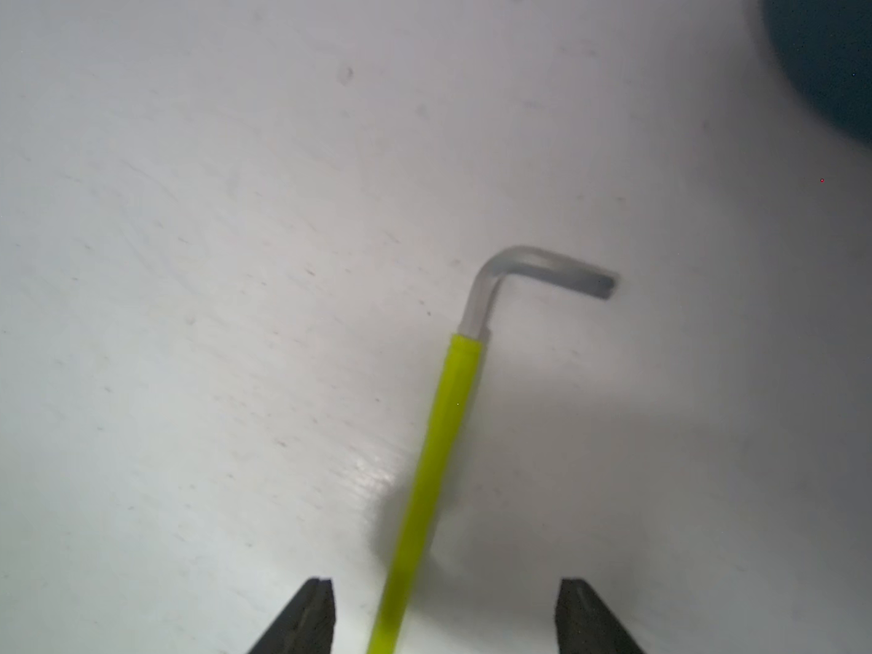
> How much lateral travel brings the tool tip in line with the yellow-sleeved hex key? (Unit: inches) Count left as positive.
-1.0
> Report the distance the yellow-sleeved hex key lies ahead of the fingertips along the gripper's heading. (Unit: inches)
1.5
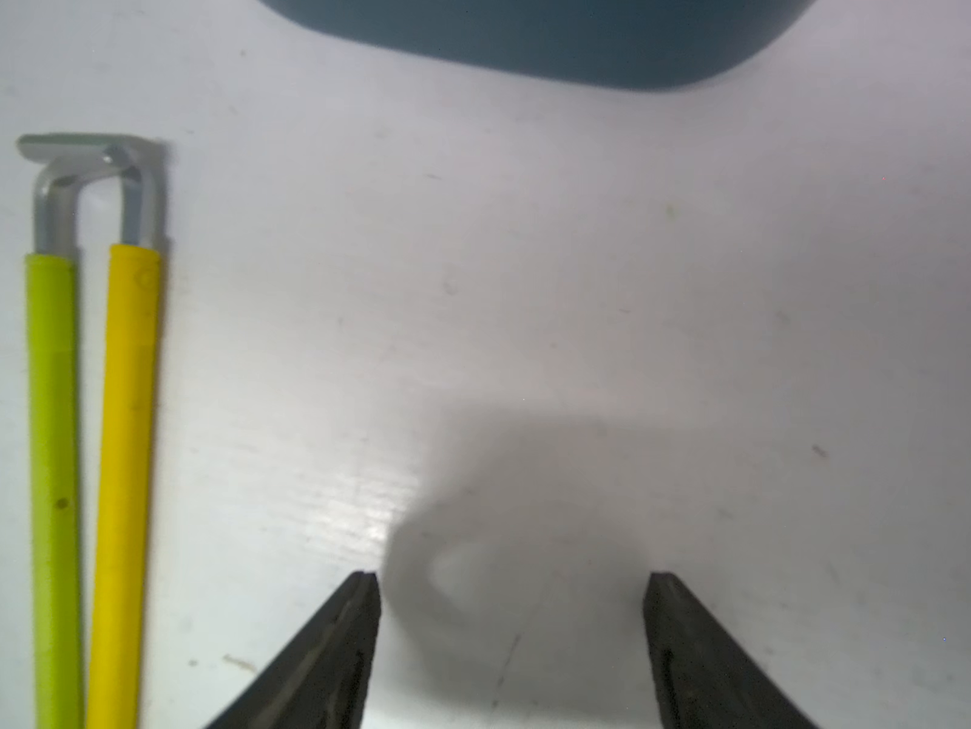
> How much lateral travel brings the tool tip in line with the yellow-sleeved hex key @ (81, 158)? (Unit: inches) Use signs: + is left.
4.4
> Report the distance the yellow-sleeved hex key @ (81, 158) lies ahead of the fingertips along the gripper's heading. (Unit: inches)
2.2
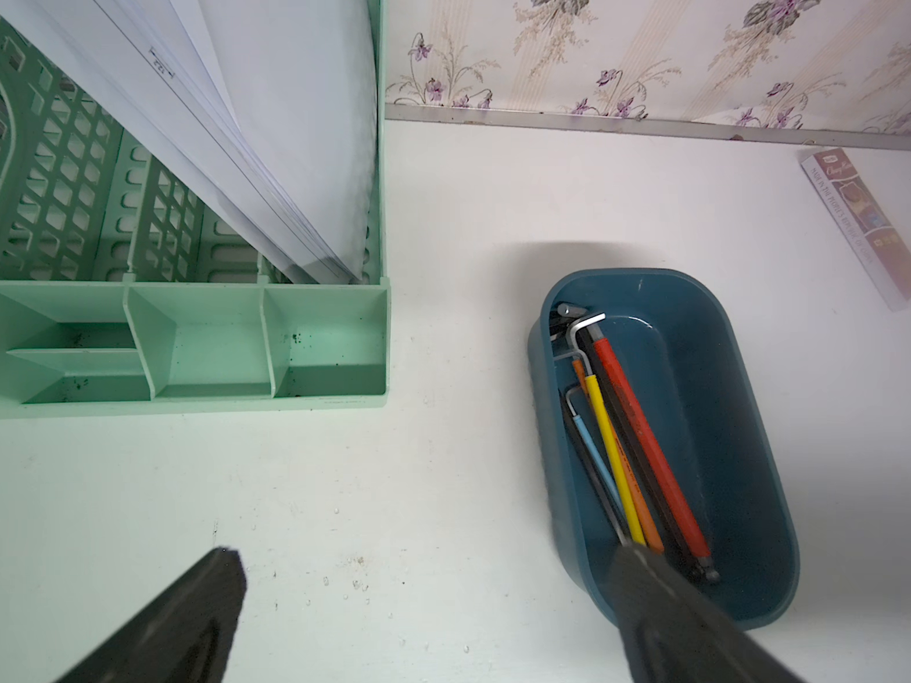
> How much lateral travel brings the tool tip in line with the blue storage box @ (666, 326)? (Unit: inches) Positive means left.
-8.9
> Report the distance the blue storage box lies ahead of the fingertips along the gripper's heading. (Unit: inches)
10.9
